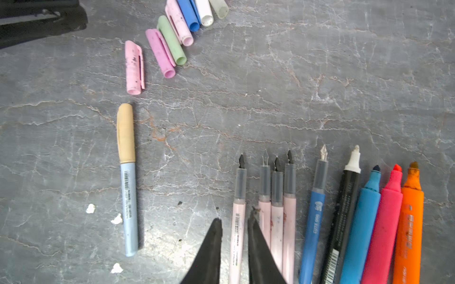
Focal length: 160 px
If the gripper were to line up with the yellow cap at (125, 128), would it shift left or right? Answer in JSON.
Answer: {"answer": "left"}
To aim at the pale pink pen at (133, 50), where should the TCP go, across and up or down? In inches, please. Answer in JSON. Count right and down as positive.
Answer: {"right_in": -4.5, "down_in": -3.5}
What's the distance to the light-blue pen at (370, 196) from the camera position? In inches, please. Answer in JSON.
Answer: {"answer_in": 5.9}
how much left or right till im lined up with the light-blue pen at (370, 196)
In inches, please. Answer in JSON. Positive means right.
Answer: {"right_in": 5.1}
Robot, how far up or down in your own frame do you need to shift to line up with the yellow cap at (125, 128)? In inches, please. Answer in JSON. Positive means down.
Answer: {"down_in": -0.8}
